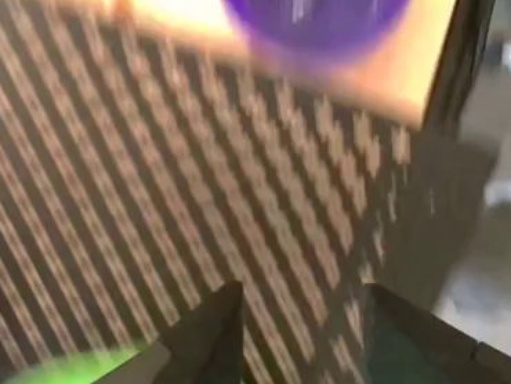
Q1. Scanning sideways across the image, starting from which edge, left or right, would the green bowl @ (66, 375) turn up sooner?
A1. left

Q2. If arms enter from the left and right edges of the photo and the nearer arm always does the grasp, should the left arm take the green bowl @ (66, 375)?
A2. yes

